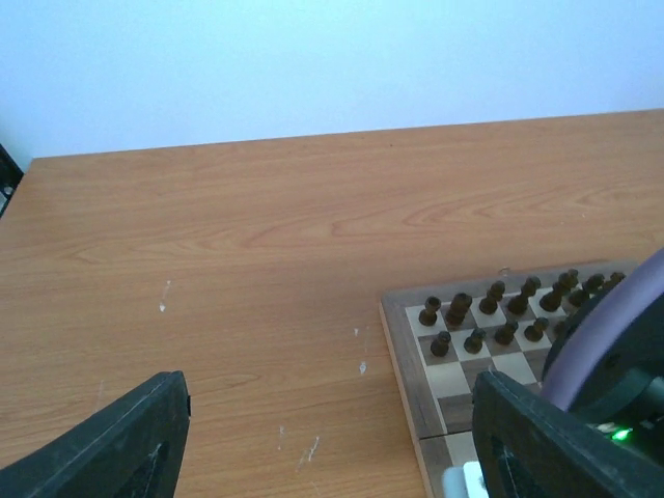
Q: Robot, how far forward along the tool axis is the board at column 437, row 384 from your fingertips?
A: 19.9cm
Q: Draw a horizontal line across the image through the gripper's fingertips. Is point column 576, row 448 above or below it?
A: below
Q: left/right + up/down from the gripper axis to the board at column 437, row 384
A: 9.3cm right; 18.2cm down
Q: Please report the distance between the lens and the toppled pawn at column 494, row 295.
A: 37.7cm
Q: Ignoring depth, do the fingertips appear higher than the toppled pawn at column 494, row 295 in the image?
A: no
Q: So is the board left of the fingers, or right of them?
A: right
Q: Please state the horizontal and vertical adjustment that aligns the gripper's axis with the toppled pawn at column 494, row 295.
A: 15.2cm right; 12.4cm down
